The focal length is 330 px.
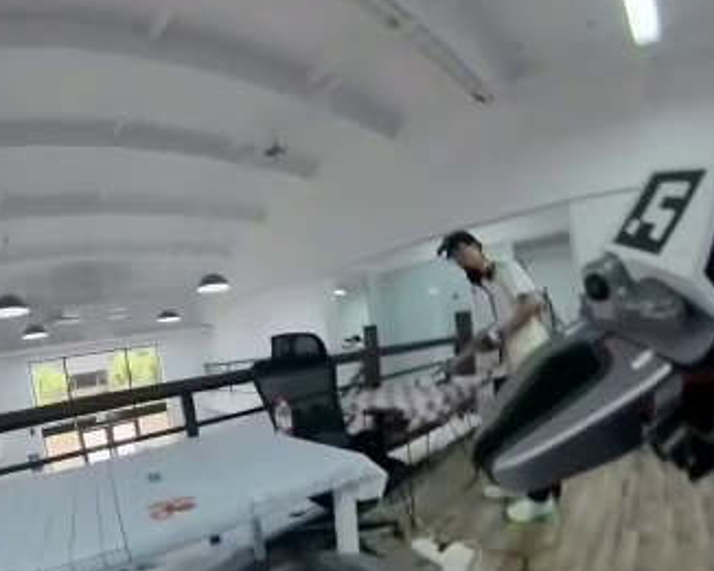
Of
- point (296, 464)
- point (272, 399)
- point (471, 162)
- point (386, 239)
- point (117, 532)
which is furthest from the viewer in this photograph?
point (386, 239)

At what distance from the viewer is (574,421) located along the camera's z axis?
141 millimetres

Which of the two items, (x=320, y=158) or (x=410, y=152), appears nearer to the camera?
(x=410, y=152)

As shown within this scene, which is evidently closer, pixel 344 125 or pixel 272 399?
pixel 272 399

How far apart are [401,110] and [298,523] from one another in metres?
4.229

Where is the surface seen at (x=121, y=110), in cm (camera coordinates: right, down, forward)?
(-219.5, -194.7, 284.3)

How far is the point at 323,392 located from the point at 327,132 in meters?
3.570

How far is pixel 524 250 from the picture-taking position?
16.704 ft

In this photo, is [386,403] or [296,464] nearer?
[296,464]

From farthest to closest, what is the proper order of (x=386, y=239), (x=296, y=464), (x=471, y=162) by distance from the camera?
(x=386, y=239)
(x=471, y=162)
(x=296, y=464)

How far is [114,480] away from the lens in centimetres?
72.2

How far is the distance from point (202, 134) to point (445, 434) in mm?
4230

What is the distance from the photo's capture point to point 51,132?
2.560m

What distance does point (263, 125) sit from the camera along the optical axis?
12.642 ft

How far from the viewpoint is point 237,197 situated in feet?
17.212

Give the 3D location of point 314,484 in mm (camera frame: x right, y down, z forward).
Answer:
(-95, 512, 749)

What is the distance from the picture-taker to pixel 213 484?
2.321ft

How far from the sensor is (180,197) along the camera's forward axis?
472.8 cm

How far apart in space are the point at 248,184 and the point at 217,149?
1.015 meters

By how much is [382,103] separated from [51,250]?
16.691ft

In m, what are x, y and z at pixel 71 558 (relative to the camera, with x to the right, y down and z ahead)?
(-0.522, 0.480, 0.320)

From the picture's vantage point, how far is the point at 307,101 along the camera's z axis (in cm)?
325.0

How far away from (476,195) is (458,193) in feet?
0.653
